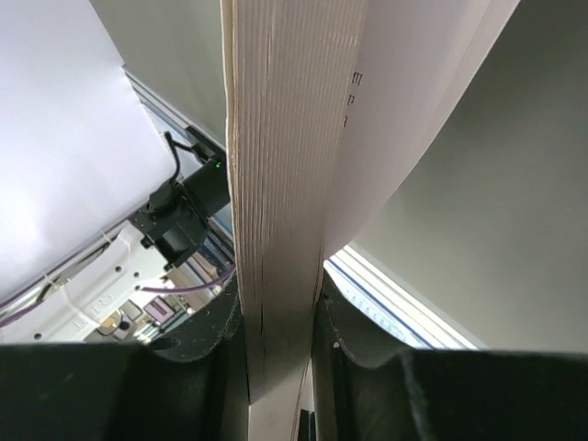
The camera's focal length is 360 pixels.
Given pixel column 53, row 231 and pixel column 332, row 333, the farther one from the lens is pixel column 53, row 231.
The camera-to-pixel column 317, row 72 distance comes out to seventy-four millimetres.
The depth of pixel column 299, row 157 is eighty-three millimetres.
